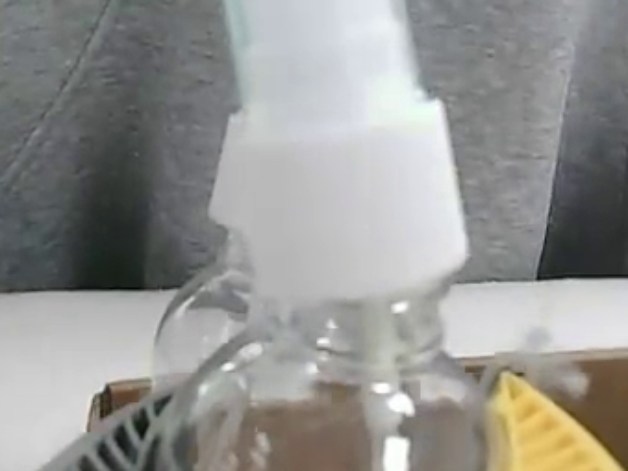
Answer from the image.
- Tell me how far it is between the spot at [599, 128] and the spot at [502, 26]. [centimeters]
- Approximately 8.8 centimeters
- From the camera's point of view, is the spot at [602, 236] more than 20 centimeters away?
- Yes
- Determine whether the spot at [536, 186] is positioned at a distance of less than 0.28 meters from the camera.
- No
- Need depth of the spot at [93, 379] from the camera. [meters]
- Approximately 0.294 meters
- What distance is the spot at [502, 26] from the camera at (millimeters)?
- Approximately 337 millimeters
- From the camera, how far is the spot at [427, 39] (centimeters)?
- Approximately 33.4 centimeters
